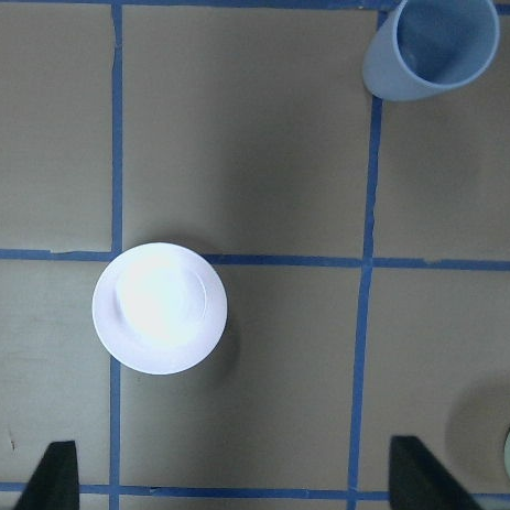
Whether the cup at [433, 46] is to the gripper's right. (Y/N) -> Y
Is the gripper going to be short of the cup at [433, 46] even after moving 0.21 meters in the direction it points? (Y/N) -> Y
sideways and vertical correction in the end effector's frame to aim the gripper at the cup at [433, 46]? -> 0.195 meters right / 0.214 meters up
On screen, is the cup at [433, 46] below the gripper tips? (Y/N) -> N
